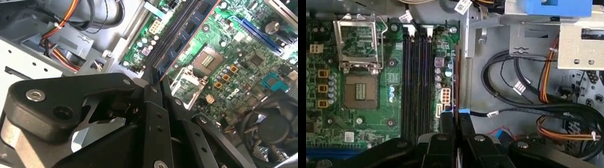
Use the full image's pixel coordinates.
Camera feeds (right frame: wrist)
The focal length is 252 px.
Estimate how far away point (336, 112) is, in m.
0.311
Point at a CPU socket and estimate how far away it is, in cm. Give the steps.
Position in the image: (361, 86)
Edge pixels: (344, 92), (378, 92)
Span in the image = 378 - 344 = 34 px
Physical span ~ 4.1 cm
Depth = focal length * physical span / span in the image = 252 * 4.1 / 34 = 30.4 cm
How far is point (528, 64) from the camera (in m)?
0.326
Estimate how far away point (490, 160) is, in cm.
9.6
